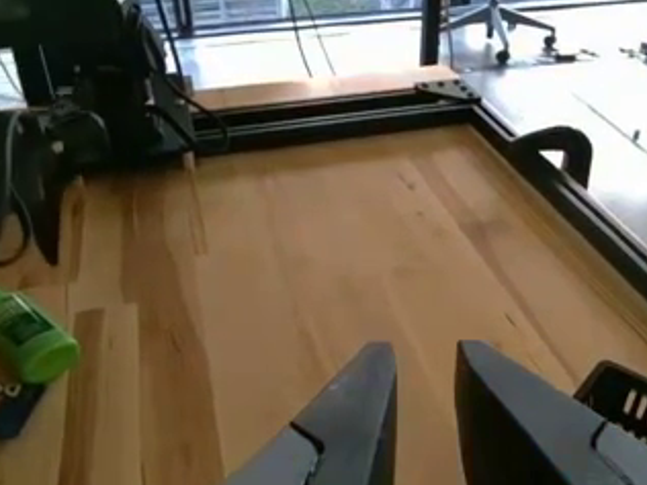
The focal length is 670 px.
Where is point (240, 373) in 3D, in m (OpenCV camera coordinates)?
(-0.053, 0.085, 0.433)

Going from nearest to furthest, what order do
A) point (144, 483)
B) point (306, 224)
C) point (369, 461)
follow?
point (369, 461), point (144, 483), point (306, 224)

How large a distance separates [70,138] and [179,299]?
141 mm

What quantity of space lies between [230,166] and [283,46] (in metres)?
2.977

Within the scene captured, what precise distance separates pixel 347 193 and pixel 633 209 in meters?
1.883

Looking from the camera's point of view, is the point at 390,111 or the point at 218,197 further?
the point at 390,111

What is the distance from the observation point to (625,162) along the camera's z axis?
2466 mm

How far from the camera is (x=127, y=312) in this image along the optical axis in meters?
0.488

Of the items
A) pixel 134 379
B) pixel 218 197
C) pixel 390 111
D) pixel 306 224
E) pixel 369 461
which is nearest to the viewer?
pixel 369 461

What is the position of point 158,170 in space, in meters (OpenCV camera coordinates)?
(-0.160, -0.070, 0.663)

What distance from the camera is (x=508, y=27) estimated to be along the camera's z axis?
3.684 meters

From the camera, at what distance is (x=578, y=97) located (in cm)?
300.0

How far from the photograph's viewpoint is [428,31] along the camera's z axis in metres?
2.705

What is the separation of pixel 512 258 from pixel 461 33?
343.0 centimetres

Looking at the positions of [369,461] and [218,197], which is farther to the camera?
[218,197]

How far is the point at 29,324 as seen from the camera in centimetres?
44.1

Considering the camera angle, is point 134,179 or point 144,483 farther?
point 134,179

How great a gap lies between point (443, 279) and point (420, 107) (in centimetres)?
29.2

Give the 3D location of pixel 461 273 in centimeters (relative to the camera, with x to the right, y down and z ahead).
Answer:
(10.9, 2.4, 51.3)

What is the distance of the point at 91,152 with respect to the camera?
17.26 inches

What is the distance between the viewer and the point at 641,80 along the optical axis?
3141 millimetres

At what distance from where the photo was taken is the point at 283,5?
11.675ft

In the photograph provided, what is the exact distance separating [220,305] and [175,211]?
0.473 feet
